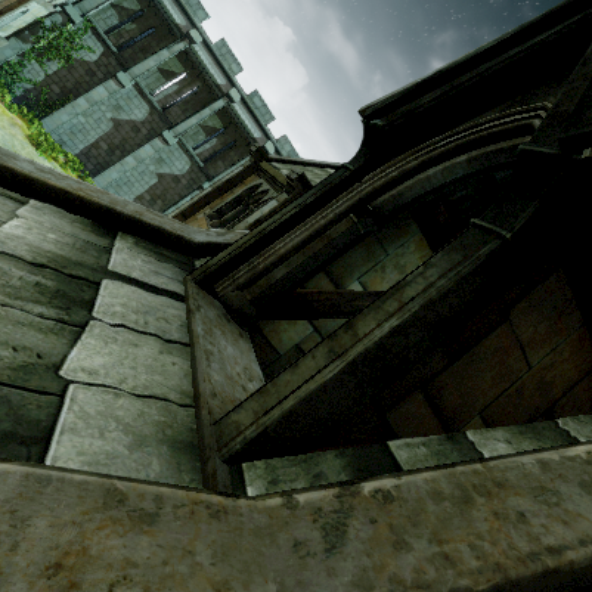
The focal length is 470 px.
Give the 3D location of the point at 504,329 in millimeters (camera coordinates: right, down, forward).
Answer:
(1242, 194, 2709)

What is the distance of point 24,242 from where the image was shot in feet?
12.4

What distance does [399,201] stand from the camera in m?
4.36

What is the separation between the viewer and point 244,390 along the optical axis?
3.41 metres

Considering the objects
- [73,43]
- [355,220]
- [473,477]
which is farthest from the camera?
[73,43]

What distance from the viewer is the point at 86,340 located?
299 cm

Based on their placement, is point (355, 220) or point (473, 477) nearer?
point (473, 477)

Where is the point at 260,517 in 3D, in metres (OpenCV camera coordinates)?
(-0.12, 0.83, 1.99)

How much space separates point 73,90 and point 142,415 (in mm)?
28231

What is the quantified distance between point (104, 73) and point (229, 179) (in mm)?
16910

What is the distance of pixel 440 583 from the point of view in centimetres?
177

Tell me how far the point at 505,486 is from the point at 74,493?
1.76 meters

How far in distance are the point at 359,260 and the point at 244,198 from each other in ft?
30.3

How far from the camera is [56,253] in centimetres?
387

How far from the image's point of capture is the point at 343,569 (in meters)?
1.81

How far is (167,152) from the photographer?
28310 mm

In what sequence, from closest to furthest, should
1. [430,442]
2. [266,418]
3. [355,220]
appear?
[266,418], [430,442], [355,220]

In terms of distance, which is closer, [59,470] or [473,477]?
[59,470]

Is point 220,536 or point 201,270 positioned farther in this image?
point 201,270

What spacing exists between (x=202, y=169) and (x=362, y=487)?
29.0 metres

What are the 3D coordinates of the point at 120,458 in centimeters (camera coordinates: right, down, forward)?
(-72, 67, 227)

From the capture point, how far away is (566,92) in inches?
107

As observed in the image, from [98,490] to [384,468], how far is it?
1.37 metres
